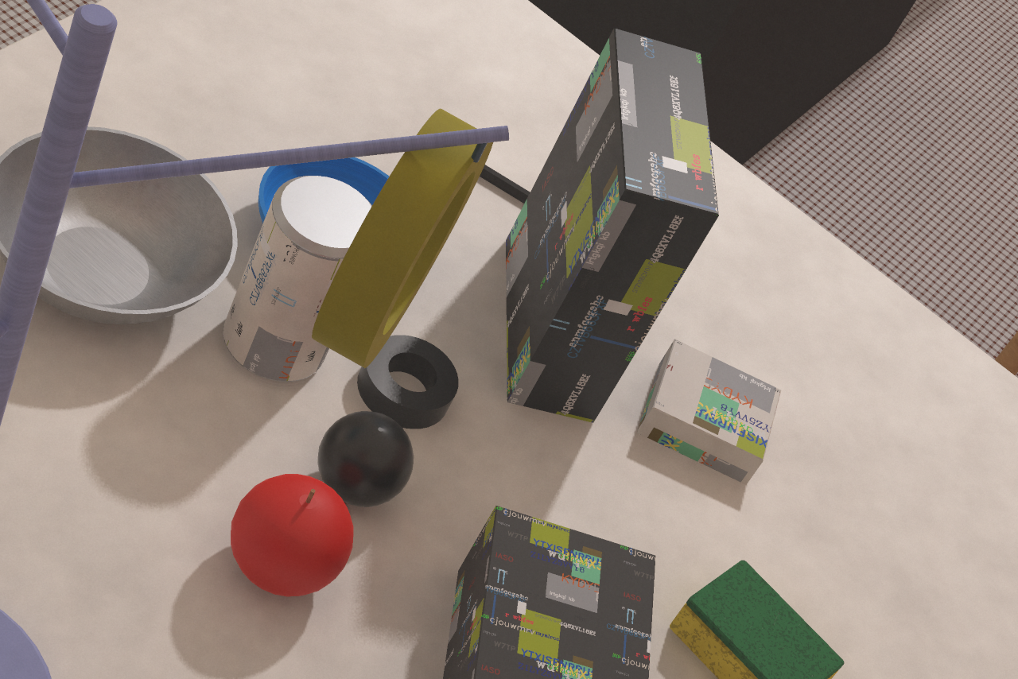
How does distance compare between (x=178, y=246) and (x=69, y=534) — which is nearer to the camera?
(x=69, y=534)

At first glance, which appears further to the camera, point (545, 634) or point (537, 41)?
point (537, 41)

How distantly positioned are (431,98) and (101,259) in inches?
12.73

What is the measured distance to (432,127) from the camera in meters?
0.815

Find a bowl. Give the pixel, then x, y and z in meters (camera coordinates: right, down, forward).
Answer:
(126, 233), at (-0.242, -0.067, 1.319)

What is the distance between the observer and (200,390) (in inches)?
49.67

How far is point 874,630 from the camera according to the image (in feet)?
4.359

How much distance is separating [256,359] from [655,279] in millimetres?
248

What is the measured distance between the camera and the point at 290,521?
1.142 m

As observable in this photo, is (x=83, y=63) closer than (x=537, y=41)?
Yes

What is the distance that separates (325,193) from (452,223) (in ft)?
1.194

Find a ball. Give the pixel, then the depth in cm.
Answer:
(366, 458), 120.6 cm

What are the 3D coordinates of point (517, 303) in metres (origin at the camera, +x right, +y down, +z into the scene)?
(0.006, -0.024, 1.379)

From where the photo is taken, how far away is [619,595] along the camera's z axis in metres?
1.182

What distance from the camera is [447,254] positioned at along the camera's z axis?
1419 mm

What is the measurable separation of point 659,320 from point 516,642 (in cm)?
37.7

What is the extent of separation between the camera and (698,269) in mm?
1502

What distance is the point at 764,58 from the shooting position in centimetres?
234.1

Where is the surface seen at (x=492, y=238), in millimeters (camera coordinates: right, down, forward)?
(-11, -70, 1446)
